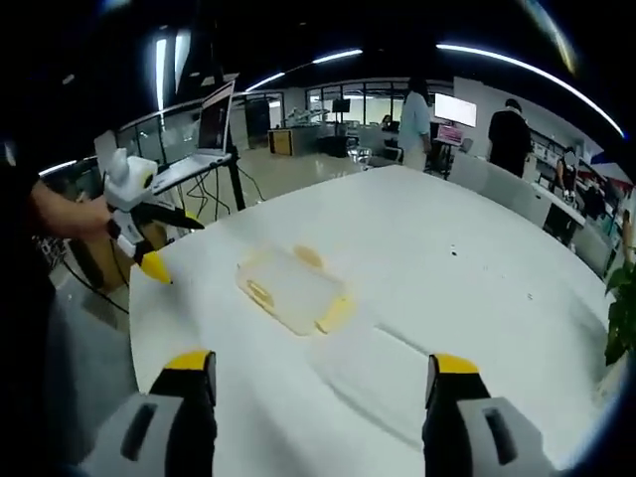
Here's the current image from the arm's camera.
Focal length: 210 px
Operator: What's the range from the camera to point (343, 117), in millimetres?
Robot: 4994 mm
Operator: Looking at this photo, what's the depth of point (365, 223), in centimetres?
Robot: 48.2 cm
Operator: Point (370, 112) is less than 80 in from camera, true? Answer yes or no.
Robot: no
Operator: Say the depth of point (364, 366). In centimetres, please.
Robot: 22.0 cm
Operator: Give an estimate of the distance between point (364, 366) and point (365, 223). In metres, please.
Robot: 0.339 m
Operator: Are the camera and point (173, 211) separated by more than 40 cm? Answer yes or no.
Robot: no
